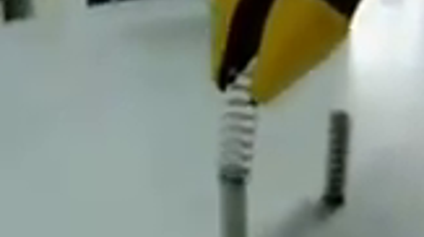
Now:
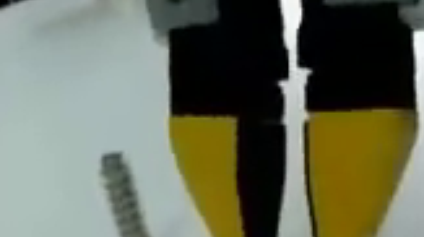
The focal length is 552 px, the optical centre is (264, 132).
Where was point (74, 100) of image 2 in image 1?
[178, 108]
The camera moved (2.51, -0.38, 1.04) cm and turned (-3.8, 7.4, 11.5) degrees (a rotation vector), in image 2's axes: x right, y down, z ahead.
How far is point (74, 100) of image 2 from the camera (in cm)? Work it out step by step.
In image 1: (178, 108)
Lens distortion: too large to triangulate
Estimated depth ≈ 50.8 cm
